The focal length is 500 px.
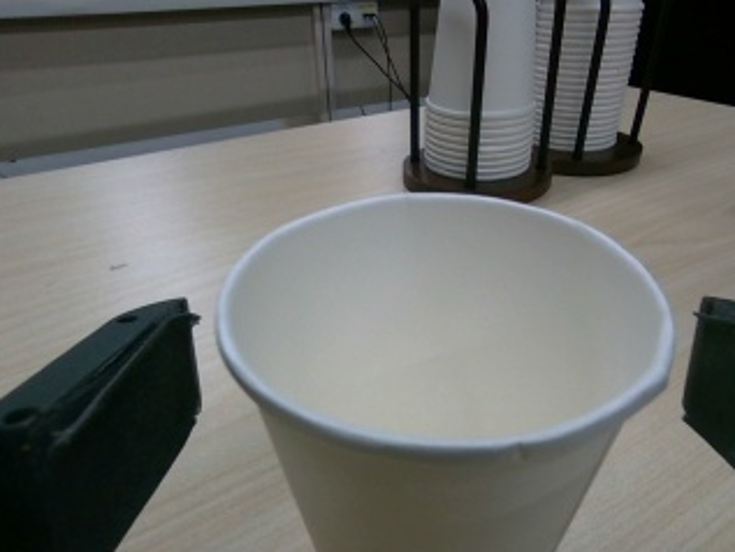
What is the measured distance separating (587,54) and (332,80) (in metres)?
1.380

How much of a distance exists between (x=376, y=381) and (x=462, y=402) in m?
0.021

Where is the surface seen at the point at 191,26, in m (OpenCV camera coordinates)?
(-0.474, -0.675, 1.382)

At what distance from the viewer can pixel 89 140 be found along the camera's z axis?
142.5 cm

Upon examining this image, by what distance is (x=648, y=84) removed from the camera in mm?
367

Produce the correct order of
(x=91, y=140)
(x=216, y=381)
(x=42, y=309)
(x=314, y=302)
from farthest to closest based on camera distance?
(x=91, y=140) > (x=42, y=309) > (x=216, y=381) > (x=314, y=302)

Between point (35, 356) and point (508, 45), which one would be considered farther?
point (508, 45)

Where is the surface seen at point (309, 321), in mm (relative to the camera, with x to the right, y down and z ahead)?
(-11, 9, 102)

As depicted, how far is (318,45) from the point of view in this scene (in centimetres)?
153.7

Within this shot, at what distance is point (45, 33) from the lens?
4.169 ft

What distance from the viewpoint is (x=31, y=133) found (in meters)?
1.363

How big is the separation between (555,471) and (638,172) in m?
0.375

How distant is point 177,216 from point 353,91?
1449 mm

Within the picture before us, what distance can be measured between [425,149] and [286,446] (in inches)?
12.23

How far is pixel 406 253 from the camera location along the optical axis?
108mm

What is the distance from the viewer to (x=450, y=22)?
29.6 centimetres

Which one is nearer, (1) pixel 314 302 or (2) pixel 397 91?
(1) pixel 314 302

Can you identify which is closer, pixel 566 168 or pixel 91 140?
pixel 566 168

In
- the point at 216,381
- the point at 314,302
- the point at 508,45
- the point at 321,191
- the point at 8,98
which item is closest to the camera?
the point at 314,302

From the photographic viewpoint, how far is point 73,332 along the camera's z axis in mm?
228

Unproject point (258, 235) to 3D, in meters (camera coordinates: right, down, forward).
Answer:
(-0.064, -0.024, 0.304)

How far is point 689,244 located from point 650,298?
0.800ft

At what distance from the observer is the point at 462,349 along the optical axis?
0.373 feet
